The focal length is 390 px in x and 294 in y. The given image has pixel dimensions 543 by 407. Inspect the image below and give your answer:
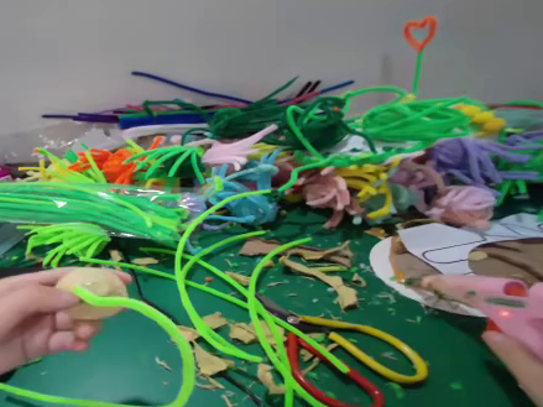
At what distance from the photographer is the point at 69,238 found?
392mm

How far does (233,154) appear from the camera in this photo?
1.670 ft

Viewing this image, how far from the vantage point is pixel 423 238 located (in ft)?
1.687

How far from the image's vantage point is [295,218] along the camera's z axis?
0.555 metres

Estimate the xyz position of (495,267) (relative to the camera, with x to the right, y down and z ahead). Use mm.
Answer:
(207, 89, 486)

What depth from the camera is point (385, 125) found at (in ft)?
1.685

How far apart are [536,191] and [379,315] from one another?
38.3 cm

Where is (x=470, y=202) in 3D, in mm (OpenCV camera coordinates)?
(200, 4, 537)

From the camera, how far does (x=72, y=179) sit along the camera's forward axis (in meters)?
0.495

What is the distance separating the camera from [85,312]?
174 mm

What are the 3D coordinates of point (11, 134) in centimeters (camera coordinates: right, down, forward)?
(-41.5, -16.2, 57.1)

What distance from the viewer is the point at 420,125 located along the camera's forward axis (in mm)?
511

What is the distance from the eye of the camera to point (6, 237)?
0.434 metres
